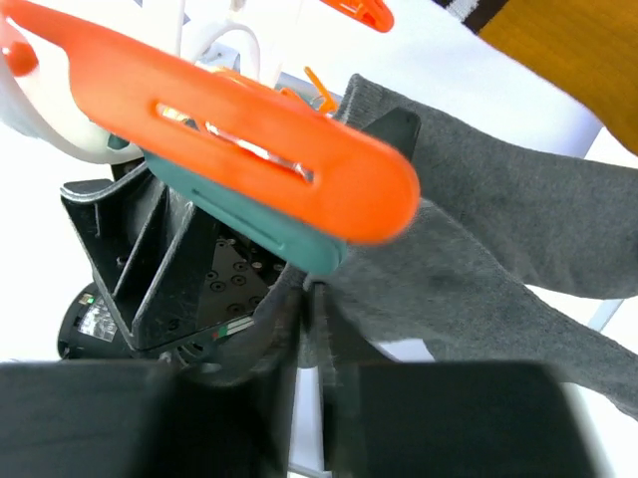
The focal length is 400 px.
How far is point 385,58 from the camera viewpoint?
1.966ft

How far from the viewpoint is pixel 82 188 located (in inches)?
6.59

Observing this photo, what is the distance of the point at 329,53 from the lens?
1.983ft

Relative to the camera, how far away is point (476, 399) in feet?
0.106

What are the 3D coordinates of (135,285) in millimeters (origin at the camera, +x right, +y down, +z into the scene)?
(-68, 16, 144)

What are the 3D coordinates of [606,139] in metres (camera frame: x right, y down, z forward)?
(0.412, -0.147, 0.562)

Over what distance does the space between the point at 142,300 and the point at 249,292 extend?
0.047 meters

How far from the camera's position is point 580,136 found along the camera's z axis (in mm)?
603

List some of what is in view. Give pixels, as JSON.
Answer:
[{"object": "teal clip", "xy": [249, 219]}, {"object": "orange clip", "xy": [249, 139]}]

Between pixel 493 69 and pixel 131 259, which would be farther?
pixel 493 69

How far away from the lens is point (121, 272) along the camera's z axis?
151mm

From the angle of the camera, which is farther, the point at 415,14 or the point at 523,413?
the point at 415,14

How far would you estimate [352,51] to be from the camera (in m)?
0.601

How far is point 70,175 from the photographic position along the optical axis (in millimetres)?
682

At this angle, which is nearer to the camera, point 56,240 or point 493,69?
point 493,69

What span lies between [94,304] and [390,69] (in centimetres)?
53.5

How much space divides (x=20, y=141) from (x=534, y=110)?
85.2 centimetres

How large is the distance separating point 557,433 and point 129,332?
0.442 ft
